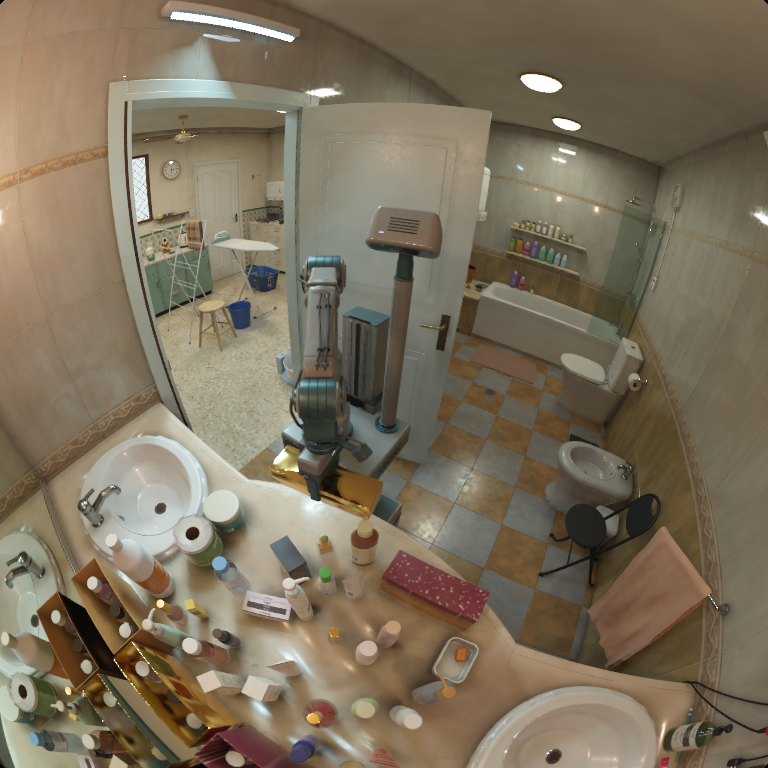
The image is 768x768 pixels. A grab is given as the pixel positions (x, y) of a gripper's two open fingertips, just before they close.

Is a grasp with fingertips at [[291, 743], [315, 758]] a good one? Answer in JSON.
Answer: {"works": true}

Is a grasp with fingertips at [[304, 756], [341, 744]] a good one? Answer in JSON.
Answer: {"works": false, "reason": "finger_hits_object"}

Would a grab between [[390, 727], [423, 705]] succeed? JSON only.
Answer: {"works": true}

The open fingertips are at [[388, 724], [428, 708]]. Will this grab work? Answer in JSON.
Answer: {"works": true}

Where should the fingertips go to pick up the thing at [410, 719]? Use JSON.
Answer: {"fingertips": [[401, 730], [418, 709]]}

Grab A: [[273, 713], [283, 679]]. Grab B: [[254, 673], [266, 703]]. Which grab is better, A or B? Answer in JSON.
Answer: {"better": "B", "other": "slips"}

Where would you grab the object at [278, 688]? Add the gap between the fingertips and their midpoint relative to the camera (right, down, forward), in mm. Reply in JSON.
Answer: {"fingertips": [[251, 703], [267, 675]], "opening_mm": 74, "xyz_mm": [-237, 582, 393]}

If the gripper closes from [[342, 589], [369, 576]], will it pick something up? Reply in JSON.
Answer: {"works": true}

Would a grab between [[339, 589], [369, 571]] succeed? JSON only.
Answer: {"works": true}

